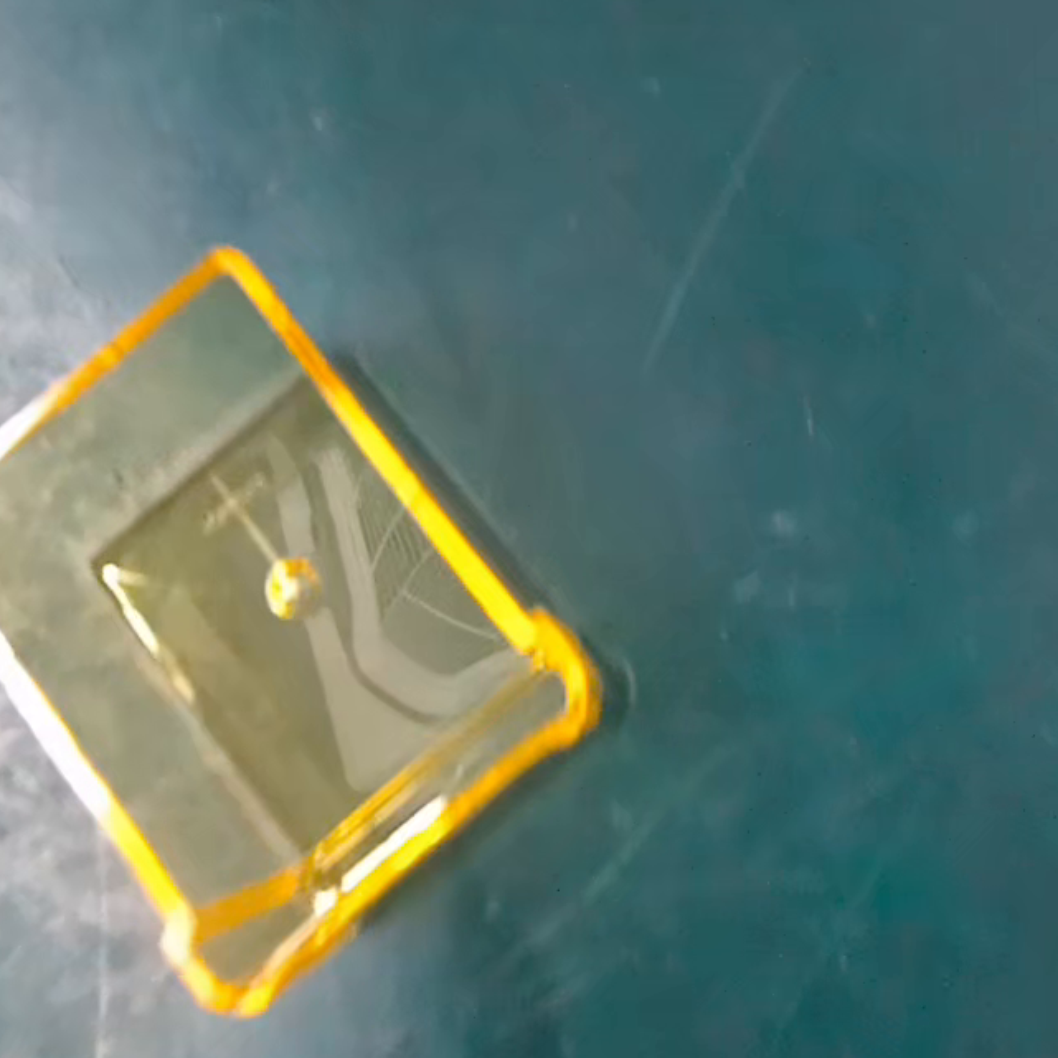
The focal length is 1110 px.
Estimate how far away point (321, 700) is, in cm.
14.4
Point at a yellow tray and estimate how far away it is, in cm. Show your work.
Position in the image: (273, 662)
Endpoints: (33, 405), (422, 859)
Span in the image = sqrt((422 - 33)^2 + (859 - 405)^2) = 598 px
Real span ≈ 7.5 cm
Distance from the camera = focal length * real span / span in the image = 1110 * 7.5 / 598 = 13.9 cm
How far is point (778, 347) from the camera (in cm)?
14.8
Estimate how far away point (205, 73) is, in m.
0.149
